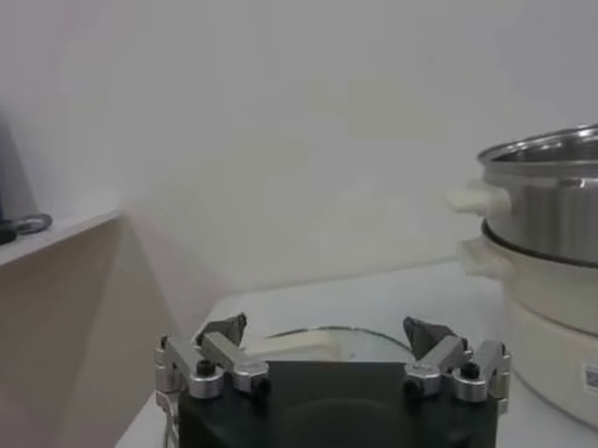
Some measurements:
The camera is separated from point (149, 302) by 842 mm.
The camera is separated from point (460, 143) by 683 mm.
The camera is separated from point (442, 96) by 671 mm.
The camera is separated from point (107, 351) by 884 mm.
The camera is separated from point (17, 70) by 768 mm.
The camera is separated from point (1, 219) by 780 mm.
